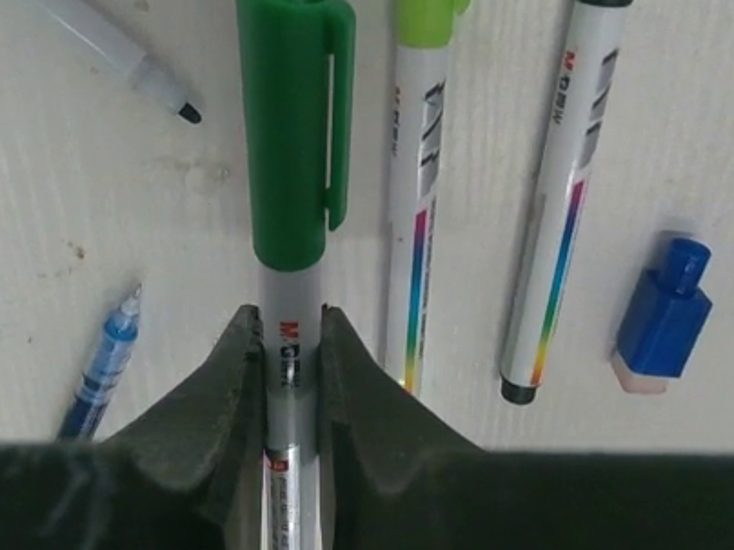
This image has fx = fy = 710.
Which way the green cap at (291, 24) moves to reach the blue cap at (667, 313), left or right in the image: right.
the blue cap at (667, 313) is the destination; in depth from the camera, the green cap at (291, 24) goes farther
The blue cap at (667, 313) is the target; the vertical direction the green cap at (291, 24) needs to travel in the image is down.
